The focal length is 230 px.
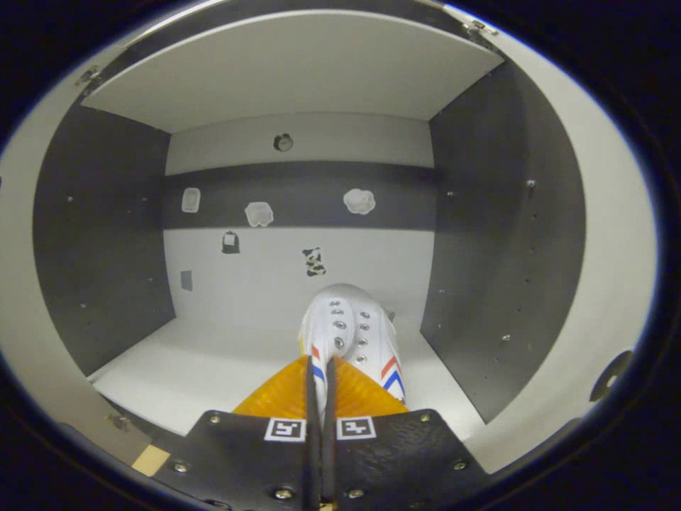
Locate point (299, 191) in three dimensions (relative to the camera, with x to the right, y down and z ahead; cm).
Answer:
(-6.6, -11.8, 35.2)

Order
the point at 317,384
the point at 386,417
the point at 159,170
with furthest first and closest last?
1. the point at 159,170
2. the point at 317,384
3. the point at 386,417

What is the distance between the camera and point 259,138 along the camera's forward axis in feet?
1.063

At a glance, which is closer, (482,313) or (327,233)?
(482,313)

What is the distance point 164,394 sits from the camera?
172mm

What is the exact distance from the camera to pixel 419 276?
38.8 centimetres

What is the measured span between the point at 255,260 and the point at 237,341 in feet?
0.551

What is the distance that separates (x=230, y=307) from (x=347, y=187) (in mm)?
327

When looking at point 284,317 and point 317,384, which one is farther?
point 284,317

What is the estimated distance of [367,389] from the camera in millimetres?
98

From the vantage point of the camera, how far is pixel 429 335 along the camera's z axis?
355 mm

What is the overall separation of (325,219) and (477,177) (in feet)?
0.795

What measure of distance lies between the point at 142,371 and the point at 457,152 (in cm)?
59.4

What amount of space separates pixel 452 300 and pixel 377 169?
0.261m

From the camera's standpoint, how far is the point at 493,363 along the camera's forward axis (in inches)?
6.98

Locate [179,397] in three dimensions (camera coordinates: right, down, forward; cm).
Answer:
(-20.0, 20.8, 17.8)

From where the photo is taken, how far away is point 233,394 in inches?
8.54

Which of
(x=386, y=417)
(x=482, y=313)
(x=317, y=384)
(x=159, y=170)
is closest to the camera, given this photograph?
(x=386, y=417)

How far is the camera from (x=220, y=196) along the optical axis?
338mm

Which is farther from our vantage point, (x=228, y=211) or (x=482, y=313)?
(x=228, y=211)

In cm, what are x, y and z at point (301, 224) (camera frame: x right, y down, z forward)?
(-6.4, -5.7, 36.3)

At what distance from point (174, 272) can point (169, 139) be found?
1.033 ft

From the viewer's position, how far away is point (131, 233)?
267mm
